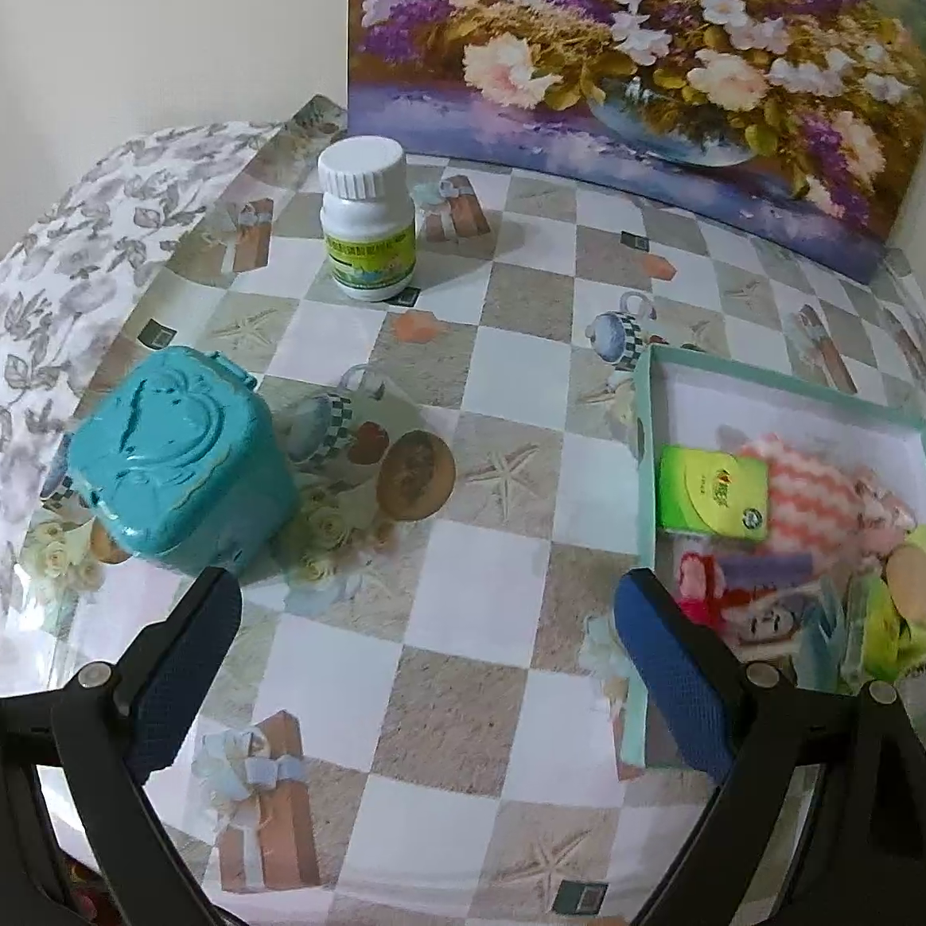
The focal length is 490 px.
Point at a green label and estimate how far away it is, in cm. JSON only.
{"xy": [367, 266], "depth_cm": 29.2}
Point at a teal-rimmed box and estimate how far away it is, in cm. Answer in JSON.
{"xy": [751, 399], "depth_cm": 28.1}
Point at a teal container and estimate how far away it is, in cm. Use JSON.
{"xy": [177, 461], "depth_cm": 16.8}
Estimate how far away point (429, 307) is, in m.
0.324
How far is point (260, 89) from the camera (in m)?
0.467
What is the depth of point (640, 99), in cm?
33.0
